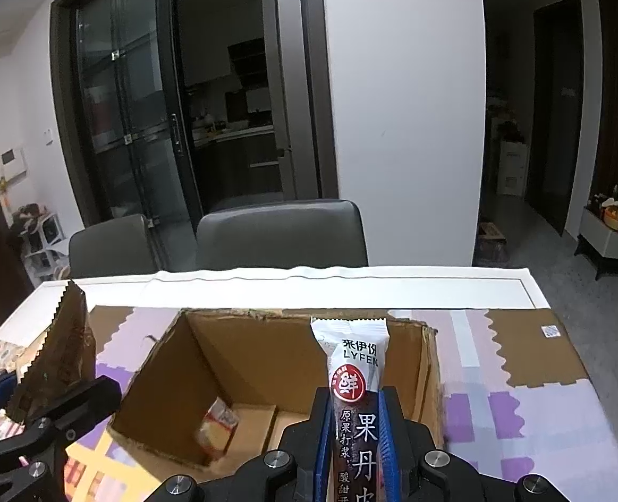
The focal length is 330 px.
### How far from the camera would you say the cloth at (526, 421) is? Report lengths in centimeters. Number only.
27.3

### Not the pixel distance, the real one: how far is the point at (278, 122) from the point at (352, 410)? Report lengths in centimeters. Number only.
159.0

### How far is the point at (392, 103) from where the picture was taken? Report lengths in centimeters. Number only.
114.5

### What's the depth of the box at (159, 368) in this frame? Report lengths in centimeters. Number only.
25.9

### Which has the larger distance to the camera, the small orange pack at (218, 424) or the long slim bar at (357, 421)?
small orange pack

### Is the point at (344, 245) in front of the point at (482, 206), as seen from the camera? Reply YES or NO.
YES

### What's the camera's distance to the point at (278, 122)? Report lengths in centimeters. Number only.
152.4

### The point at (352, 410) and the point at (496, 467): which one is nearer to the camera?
point at (352, 410)

